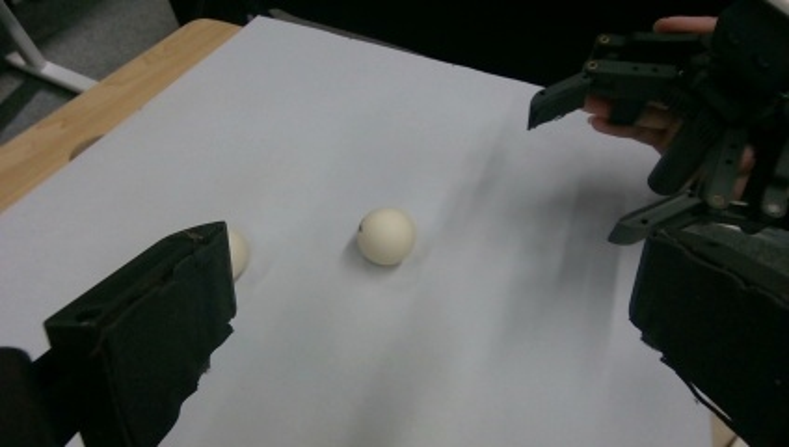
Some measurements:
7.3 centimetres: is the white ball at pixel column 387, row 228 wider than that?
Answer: no
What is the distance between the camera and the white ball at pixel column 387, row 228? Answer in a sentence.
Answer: From where the picture was taken, the white ball at pixel column 387, row 228 is about 265 millimetres away.
